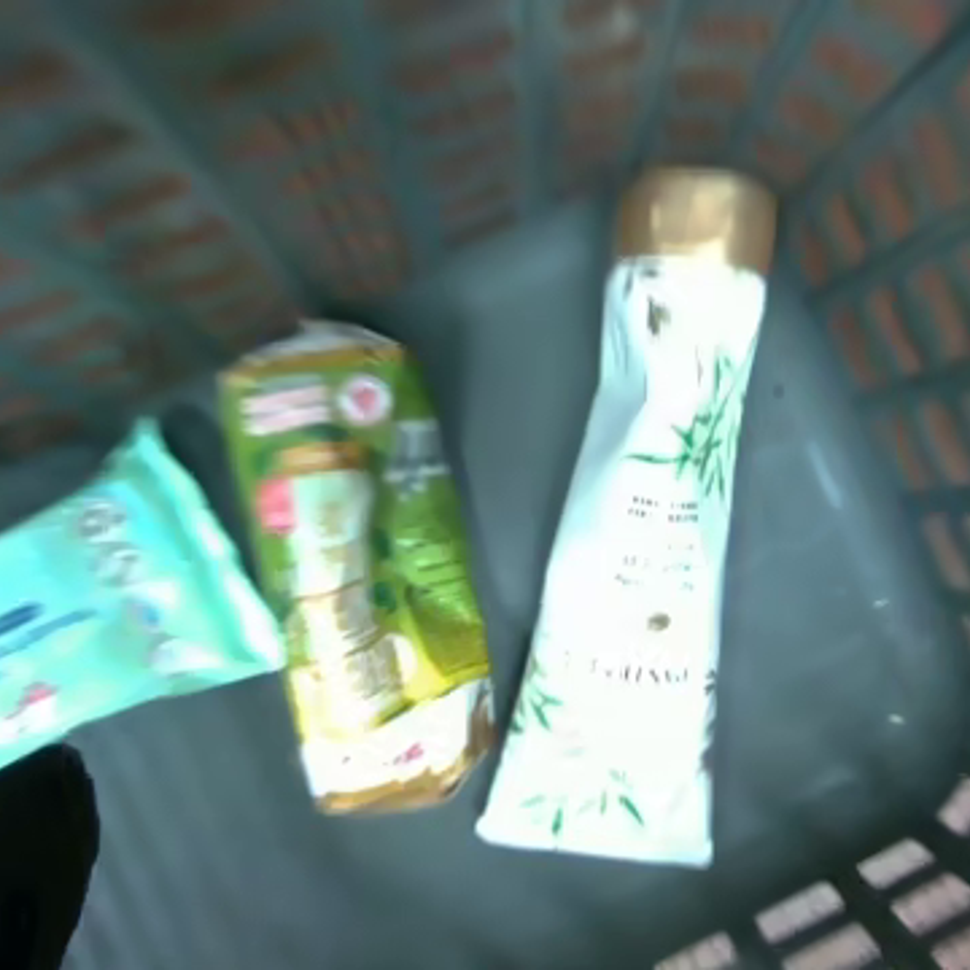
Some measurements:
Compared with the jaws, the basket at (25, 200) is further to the left in the image.
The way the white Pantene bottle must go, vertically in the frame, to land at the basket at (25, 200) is up.
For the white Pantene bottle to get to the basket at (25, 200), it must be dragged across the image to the left.
